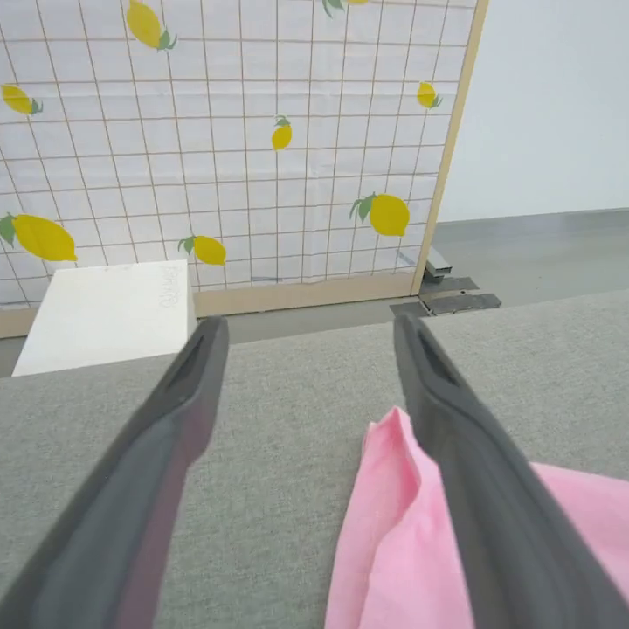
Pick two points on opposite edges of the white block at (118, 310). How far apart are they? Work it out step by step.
Actual span ≈ 22.8 cm
Edge pixels: (33, 323), (192, 300)
Span in pixels = √((192 - 33)² + (323 - 300)²) = 161 px
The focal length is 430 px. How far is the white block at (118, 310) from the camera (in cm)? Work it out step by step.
Depth = focal length × actual span / span in pixels = 430 × 22.8 / 161 = 60.9 cm
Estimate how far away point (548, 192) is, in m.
1.07
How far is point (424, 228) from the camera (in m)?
0.81
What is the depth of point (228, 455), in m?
0.21
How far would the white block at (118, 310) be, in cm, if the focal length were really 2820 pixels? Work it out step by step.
Depth = focal length × actual span / span in pixels = 2820 × 22.8 / 161 = 399.4 cm
